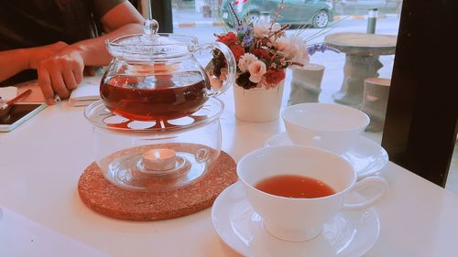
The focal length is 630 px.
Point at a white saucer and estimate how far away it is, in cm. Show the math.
Location: (355, 156)
Endpoints: (267, 139), (387, 161)
Size in pixels = sqrt((387 - 267)**2 + (161 - 139)**2) = 122 px
True size ~ 14.2 cm
Depth = focal length * true size / size in pixels = 630 * 14.2 / 122 = 73.3 cm
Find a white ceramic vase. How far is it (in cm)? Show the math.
Location: (258, 103)
Endpoints: (234, 106), (281, 99)
Size in pixels = sqrt((281 - 234)**2 + (106 - 99)**2) = 48 px
True size ~ 6.5 cm
Depth = focal length * true size / size in pixels = 630 * 6.5 / 48 = 85.3 cm
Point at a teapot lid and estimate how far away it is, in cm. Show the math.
Location: (151, 45)
Endpoints: (107, 46), (196, 43)
Size in pixels = sqrt((196 - 107)**2 + (46 - 43)**2) = 89 px
True size ~ 10.0 cm
Depth = focal length * true size / size in pixels = 630 * 10.0 / 89 = 70.8 cm
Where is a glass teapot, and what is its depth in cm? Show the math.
Location: (159, 75)
Endpoints: (101, 81), (235, 69)
Size in pixels = sqrt((235 - 101)**2 + (81 - 69)**2) = 135 px
True size ~ 15.1 cm
Depth = focal length * true size / size in pixels = 630 * 15.1 / 135 = 70.5 cm
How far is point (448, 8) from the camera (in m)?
0.84
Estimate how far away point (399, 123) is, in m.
0.96
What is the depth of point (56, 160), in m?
0.76
